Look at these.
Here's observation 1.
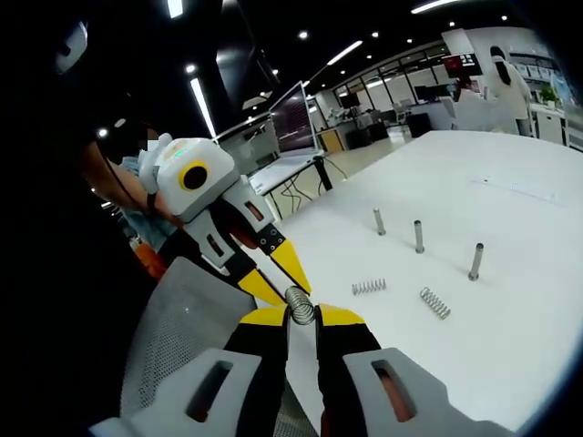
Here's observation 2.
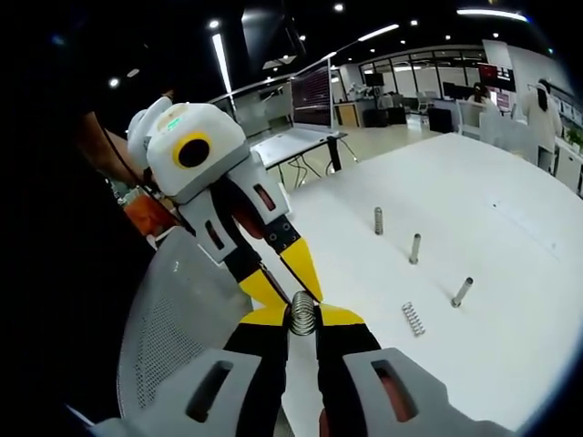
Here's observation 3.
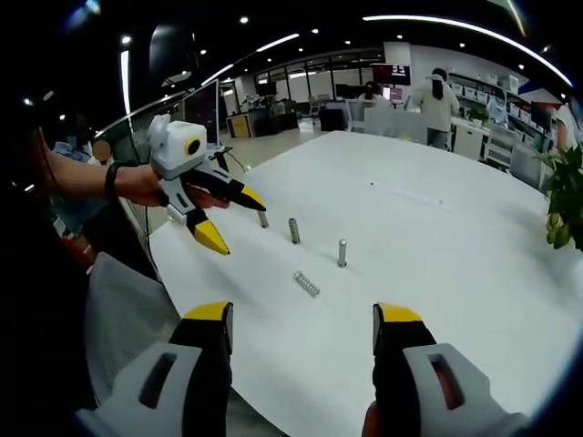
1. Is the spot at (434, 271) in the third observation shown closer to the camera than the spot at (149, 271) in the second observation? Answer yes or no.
No
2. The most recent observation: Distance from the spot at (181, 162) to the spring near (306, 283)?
26.4 centimetres
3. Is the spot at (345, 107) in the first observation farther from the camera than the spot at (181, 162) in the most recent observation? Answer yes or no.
Yes
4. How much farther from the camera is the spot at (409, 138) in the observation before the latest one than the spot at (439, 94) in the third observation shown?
166.7 centimetres
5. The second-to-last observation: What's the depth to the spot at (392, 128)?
399.4 centimetres
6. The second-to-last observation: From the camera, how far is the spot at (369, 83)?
385.6 centimetres
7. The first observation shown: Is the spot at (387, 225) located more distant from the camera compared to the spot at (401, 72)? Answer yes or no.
No
